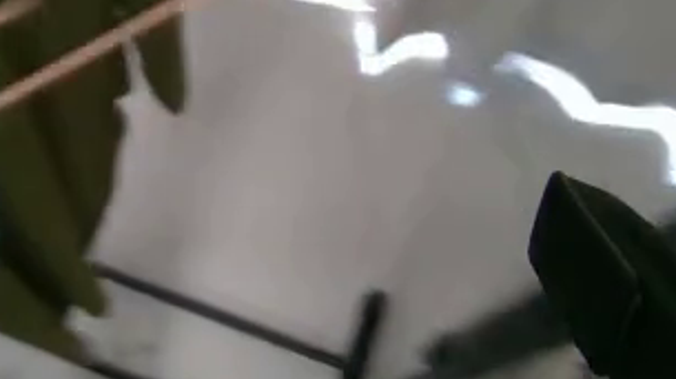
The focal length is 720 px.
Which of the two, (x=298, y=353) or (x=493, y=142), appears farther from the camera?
(x=493, y=142)

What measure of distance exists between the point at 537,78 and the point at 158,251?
729mm

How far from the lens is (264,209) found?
1.225m

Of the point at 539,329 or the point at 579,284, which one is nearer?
the point at 579,284

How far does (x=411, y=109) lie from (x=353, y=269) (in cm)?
32.5

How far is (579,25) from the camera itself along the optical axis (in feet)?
3.978

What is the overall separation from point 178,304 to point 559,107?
0.774 meters

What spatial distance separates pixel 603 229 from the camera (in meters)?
0.184

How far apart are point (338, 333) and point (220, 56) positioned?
54.7cm

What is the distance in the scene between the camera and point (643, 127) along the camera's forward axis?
1.378 metres

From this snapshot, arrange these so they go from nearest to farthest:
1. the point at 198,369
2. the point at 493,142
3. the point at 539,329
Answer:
the point at 539,329, the point at 198,369, the point at 493,142

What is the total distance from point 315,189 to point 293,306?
0.211m

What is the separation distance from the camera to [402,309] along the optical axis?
3.939 ft

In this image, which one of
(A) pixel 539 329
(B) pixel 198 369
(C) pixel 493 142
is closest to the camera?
(A) pixel 539 329

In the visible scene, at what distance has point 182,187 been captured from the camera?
3.983 feet

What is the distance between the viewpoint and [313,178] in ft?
4.146

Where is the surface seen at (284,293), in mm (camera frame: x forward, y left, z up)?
(1175, 90, -169)

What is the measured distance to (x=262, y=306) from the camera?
3.804ft

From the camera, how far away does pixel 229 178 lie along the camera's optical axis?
1.237m

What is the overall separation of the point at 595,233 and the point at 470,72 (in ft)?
3.835

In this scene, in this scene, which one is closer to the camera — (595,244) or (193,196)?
(595,244)

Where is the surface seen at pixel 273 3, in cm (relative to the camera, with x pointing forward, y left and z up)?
(139.0, 12.8, 35.5)

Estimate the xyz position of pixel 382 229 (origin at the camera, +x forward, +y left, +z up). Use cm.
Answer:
(124.8, -6.8, -6.7)
